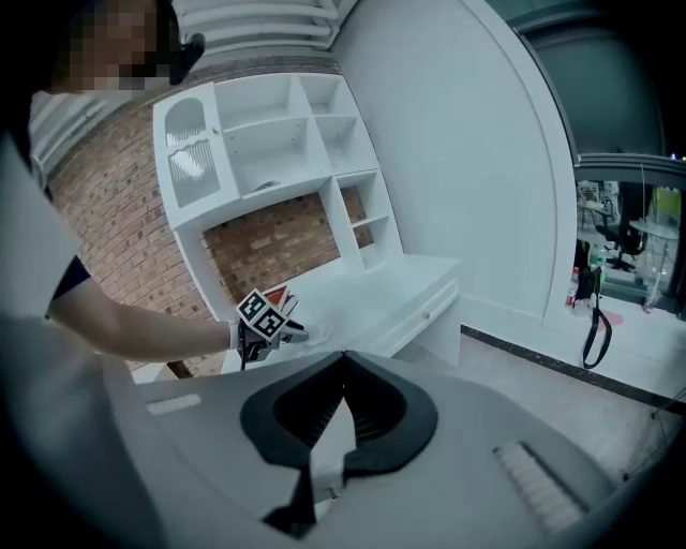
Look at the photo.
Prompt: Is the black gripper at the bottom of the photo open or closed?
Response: The gripper looks open at its near end, but its tips appear to meet or nearly meet.

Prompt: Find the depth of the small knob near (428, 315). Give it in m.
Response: 0.518 m

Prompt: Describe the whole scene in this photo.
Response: A wide fisheye view shows a white desk with a hutch of open shelves and a glass-fronted cabinet door, standing against a brick-patterned wall. A person on the left, whose face is pixelated, reaches towards the desk with a device bearing black-and-white square markers on their hand. On the right, a window shows another room with chairs, and some items rest on the sill.

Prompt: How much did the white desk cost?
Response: Can't tell from the photo.

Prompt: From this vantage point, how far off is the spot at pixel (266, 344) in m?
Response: 0.323 m

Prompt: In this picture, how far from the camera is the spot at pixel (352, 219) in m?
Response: 1.067 m

